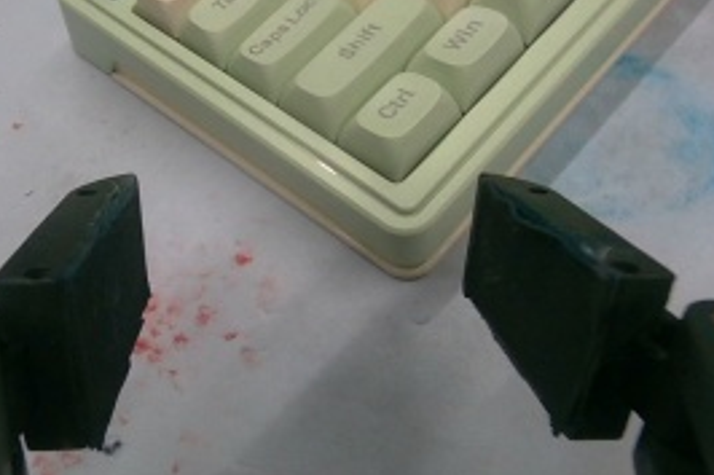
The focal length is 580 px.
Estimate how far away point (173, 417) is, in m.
0.137
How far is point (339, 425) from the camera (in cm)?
12.7
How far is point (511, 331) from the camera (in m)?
0.094
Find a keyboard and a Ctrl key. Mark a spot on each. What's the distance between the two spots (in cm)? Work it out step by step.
Keyboard: at (377, 60), depth ≈ 13.2 cm
Ctrl key: at (393, 132), depth ≈ 12.2 cm
Gap in the image plane ≈ 1.9 cm
Depth gap = 13.2 - 12.2 = 1.0 cm
Distance = √(gap in the image plane² + depth gap²) = √(1.9² + 1.0²) = 2.1 cm
